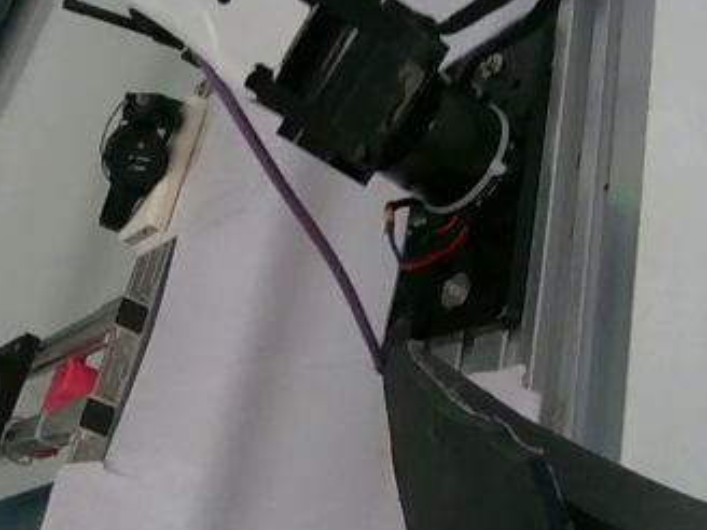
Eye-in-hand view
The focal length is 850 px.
camera-to-surface at x=305, y=240 distance: 24.9 inches.
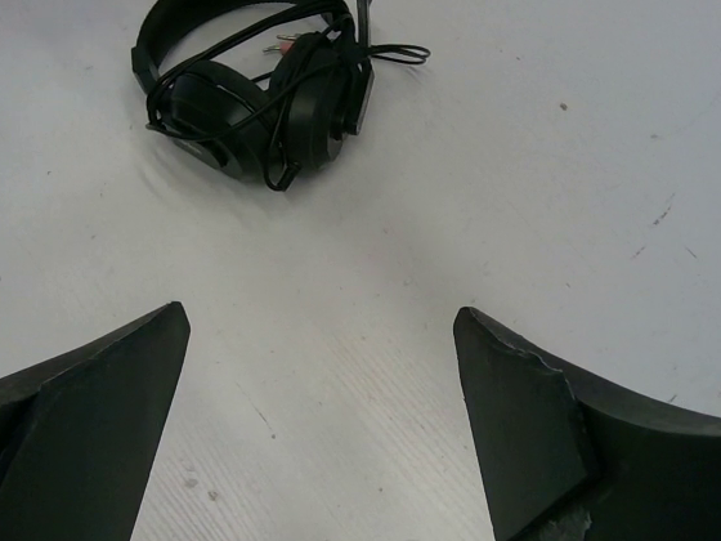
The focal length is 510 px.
camera-to-surface at x=684, y=92 distance: 16.3 inches.
